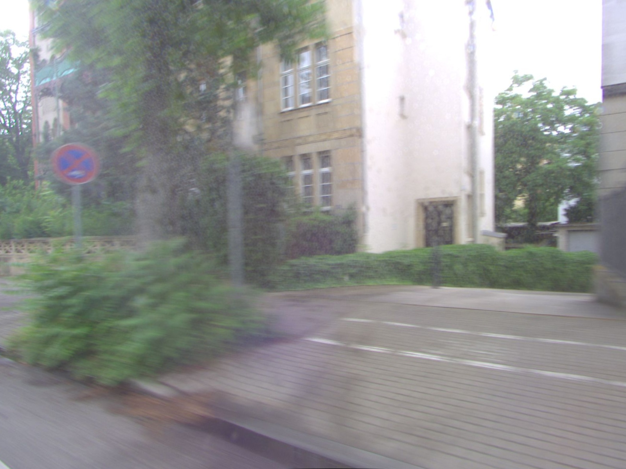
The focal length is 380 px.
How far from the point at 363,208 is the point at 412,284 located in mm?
4188

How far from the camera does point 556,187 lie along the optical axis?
25.5 meters

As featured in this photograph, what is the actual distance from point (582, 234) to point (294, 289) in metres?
21.9

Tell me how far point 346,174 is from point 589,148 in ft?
66.1

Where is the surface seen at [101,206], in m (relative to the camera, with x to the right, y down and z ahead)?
(-6.68, -0.85, 12.59)

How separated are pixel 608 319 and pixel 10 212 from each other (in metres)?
20.0

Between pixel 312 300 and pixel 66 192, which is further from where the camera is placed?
pixel 66 192

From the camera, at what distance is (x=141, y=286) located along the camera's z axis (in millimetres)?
4620

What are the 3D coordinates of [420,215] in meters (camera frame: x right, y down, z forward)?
(5.41, -0.93, 19.03)

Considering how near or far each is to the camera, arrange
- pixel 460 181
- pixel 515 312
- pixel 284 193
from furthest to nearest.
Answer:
1. pixel 460 181
2. pixel 284 193
3. pixel 515 312

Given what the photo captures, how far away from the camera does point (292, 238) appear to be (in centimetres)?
1344

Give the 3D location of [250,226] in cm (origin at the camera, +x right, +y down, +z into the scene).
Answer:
(-138, -17, 860)

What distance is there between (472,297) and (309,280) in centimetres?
391

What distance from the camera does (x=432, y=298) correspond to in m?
7.90

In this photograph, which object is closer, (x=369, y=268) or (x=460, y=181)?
(x=369, y=268)

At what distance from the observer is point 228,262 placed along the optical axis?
30.1 ft

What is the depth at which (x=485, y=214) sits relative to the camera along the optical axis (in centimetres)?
2149

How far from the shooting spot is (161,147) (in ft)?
18.4

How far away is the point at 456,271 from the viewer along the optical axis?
485 inches

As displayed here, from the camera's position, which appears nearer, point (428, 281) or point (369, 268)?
point (369, 268)

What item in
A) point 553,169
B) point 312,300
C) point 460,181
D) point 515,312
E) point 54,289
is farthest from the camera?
point 553,169

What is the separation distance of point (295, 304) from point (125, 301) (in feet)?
10.8

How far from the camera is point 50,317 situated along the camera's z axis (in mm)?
5148
